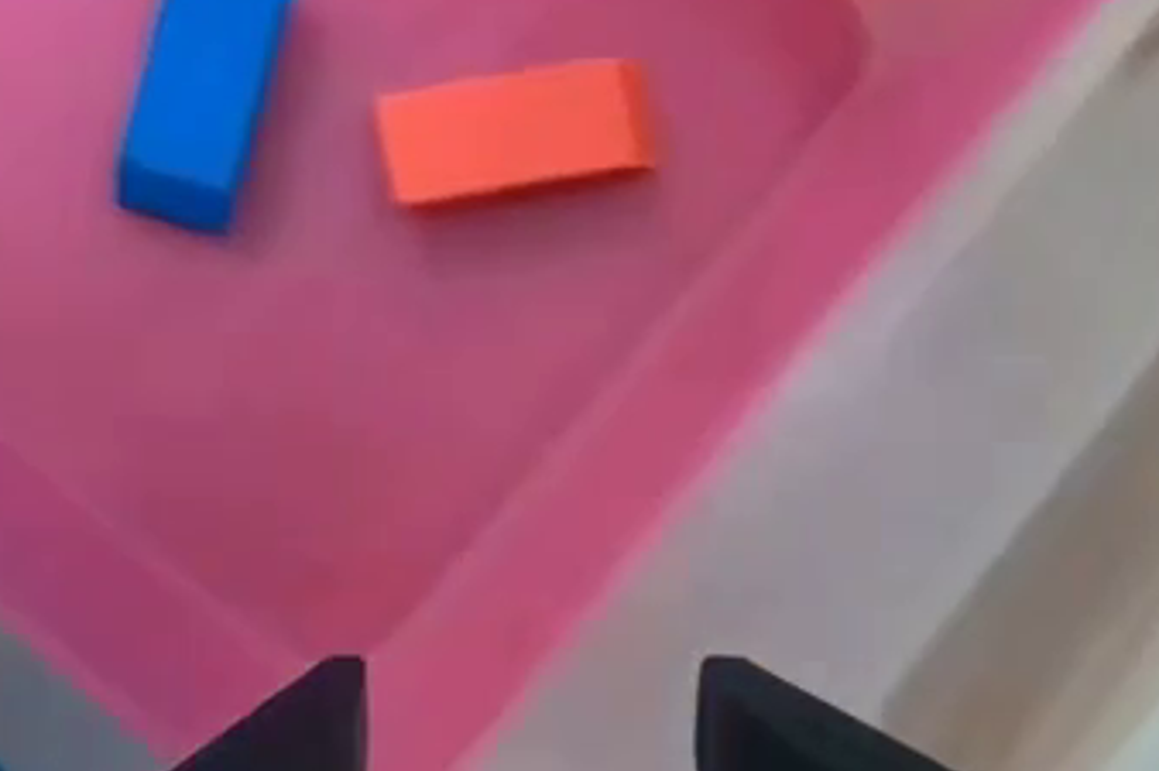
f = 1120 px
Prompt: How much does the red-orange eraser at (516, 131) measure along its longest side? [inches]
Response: 2

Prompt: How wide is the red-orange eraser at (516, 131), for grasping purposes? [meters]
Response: 0.02

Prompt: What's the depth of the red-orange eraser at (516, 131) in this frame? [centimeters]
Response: 19

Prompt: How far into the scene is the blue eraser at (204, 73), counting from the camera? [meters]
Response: 0.19

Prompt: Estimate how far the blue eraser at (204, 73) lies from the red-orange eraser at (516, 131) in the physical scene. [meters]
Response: 0.05

